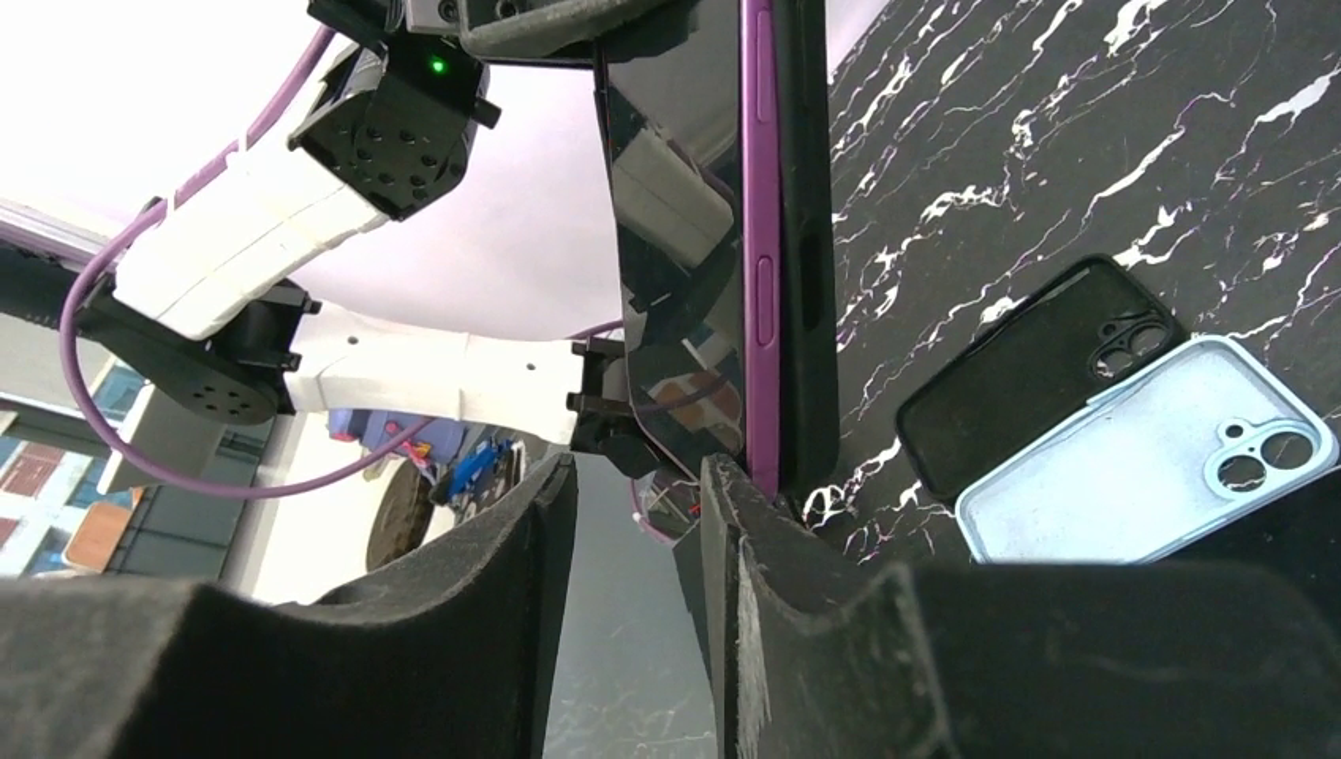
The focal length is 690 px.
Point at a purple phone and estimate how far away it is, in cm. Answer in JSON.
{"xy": [687, 71], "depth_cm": 13.5}
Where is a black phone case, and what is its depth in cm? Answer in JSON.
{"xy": [1091, 328], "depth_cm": 35.9}
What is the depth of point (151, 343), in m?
0.394
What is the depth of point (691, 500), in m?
0.589
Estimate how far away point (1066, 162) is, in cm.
41.1
